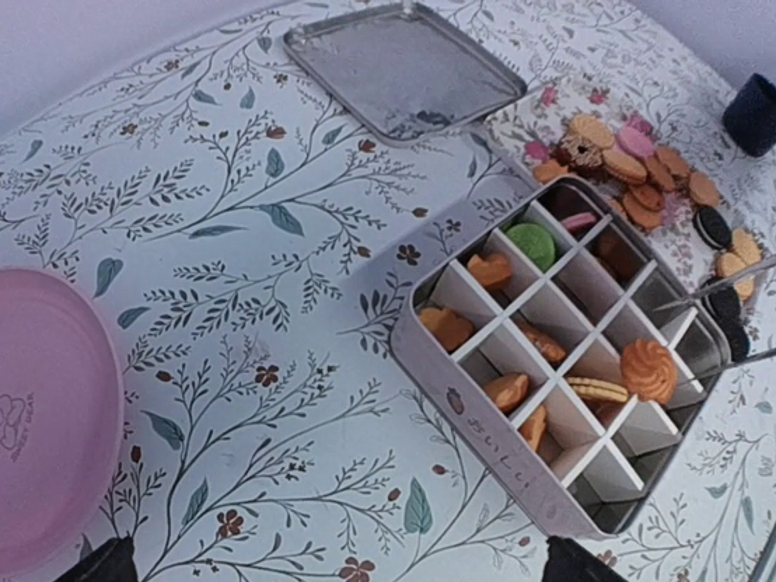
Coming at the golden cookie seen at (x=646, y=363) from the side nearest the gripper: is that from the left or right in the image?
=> left
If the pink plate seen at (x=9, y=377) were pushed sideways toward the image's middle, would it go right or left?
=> right
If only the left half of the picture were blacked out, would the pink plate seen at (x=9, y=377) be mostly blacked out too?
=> yes
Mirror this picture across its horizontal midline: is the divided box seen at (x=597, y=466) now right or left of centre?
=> right
